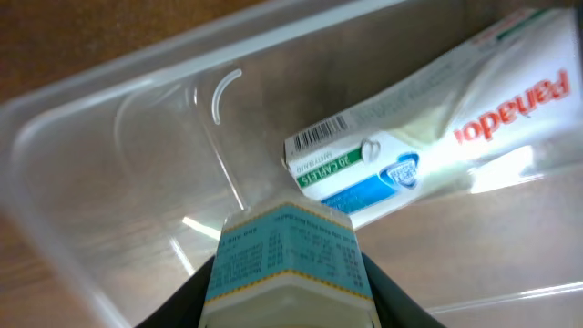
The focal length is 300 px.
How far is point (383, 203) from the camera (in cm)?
13.3
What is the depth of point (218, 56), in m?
0.148
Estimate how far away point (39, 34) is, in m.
0.147
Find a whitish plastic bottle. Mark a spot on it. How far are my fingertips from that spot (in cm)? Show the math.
Where the fingertips would meet: pixel (290, 269), depth ≈ 9.5 cm
Whitish plastic bottle: pixel (288, 282), depth ≈ 6.3 cm
Ahead = object depth − fingertip depth = 6.3 − 9.5 = -3.2 cm
Right of the fingertips ≈ 0.0 cm
Down from the fingertips ≈ -0.8 cm
Distance = √(ahead² + right² + down²) = √((-3.2)² + 0.0² + (-0.8)²) = 3.3 cm
